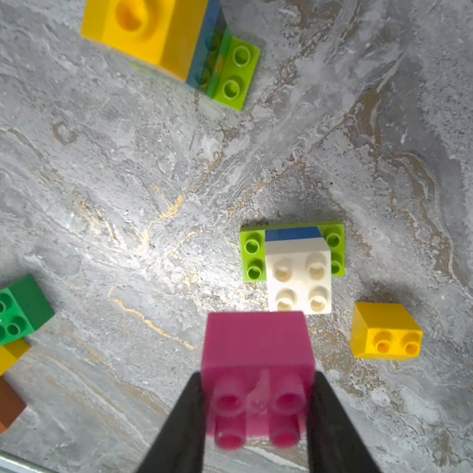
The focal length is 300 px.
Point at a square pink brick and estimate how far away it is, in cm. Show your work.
Pixel: (256, 354)
Edges: (202, 381), (313, 380)
Span in pixels = sqrt((313 - 202)**2 + (381 - 380)**2) = 111 px
Actual span ~ 3.1 cm
Depth = focal length * actual span / span in pixels = 300 * 3.1 / 111 = 8.4 cm
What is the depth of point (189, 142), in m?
0.18
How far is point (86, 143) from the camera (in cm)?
18.0
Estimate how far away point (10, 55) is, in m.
0.17
